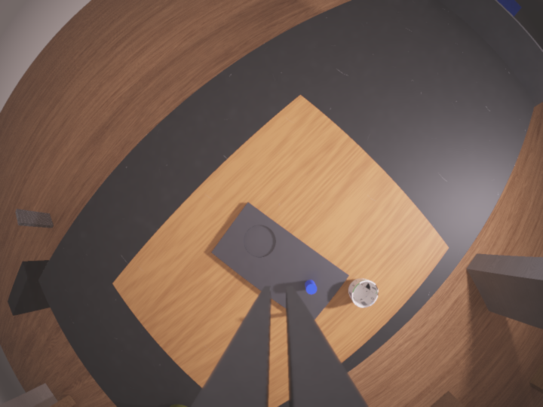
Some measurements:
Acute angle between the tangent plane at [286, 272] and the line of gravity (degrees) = 90
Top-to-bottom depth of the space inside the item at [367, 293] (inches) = 1.2
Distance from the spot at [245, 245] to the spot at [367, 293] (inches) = 9.1
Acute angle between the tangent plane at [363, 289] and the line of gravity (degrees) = 90
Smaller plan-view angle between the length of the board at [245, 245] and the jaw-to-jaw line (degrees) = 37
